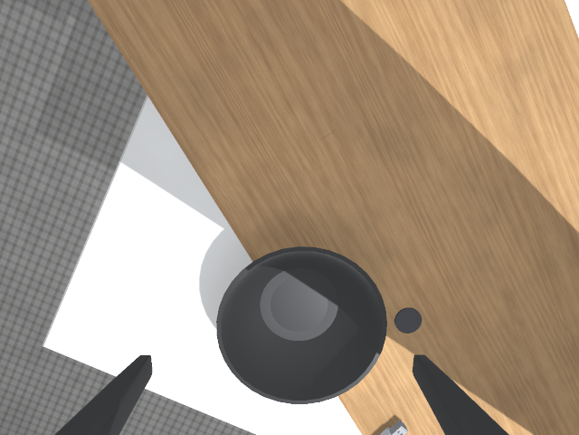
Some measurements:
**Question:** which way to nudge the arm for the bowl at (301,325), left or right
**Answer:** right

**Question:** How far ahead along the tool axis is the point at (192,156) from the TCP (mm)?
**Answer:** around 146 mm

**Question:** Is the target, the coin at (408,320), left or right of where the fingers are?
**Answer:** right

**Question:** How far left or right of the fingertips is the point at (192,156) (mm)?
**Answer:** left 65 mm

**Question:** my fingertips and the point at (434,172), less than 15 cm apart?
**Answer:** no

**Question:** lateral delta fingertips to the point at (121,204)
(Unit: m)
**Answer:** left 0.118 m

